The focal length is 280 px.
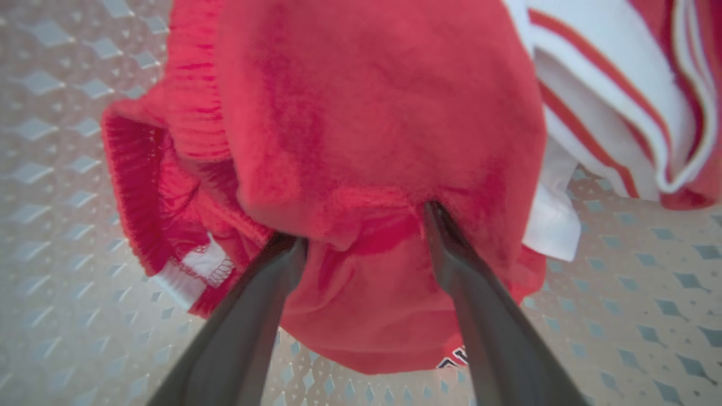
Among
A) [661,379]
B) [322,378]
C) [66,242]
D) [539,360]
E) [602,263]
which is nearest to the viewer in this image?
[539,360]

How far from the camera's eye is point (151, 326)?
113 millimetres

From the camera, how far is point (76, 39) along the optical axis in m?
0.06

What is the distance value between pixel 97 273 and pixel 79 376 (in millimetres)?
34

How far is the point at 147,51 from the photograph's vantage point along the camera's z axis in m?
0.07

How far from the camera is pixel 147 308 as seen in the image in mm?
112

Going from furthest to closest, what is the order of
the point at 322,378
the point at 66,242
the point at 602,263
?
the point at 322,378
the point at 602,263
the point at 66,242

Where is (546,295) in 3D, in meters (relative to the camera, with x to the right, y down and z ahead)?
(0.109, 0.060, 0.159)

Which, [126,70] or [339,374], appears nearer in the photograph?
[126,70]

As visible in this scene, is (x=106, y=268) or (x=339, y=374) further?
(x=339, y=374)

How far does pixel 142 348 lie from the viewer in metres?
0.11

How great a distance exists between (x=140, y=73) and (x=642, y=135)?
150 millimetres

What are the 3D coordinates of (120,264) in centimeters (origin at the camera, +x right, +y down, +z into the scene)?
(-8.6, 2.5, 9.6)

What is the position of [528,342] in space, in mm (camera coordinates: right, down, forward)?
(35, 31, 57)

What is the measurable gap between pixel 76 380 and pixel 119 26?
108 millimetres

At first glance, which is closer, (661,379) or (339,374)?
(661,379)

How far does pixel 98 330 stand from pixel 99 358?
0.034 ft

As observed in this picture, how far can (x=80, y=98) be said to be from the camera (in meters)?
0.06

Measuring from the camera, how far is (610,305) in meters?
0.13

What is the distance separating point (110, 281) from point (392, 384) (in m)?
0.16

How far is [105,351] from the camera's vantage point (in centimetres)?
9.3

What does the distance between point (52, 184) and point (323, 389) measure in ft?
0.51

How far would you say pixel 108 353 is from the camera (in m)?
0.09
